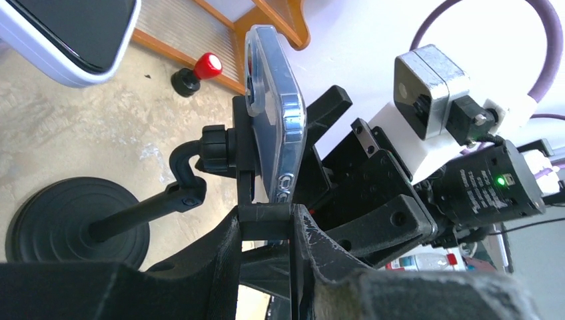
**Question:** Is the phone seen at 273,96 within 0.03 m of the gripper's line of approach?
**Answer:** No.

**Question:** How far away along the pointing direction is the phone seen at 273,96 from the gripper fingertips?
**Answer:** About 0.012 m.

